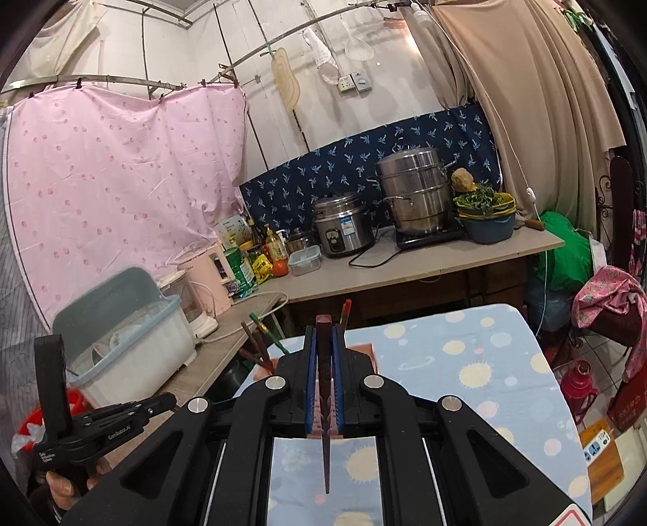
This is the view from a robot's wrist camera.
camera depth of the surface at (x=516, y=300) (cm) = 79.7
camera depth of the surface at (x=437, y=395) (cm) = 35.8
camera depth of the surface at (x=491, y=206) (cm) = 66.0
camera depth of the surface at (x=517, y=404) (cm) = 26.0
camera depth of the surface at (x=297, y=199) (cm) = 136.5
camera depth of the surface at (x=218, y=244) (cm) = 87.1
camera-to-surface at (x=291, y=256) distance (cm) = 115.6
